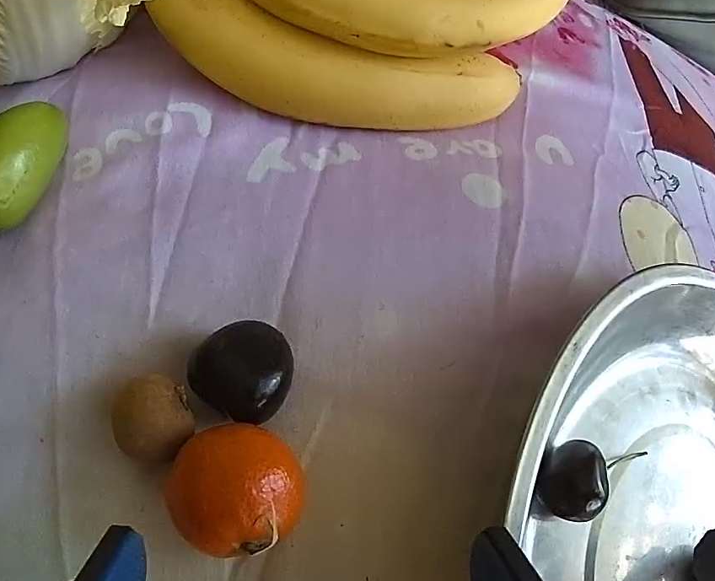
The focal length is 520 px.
1. distance from camera to point column 317, row 6?
165 mm
2. How distant is point column 317, row 6 from point column 638, row 285?
150 mm
3. What depth would a depth sensor at the camera report for point column 657, row 330?
196 mm
4. What's the camera depth reading for point column 83, row 400?
140 mm
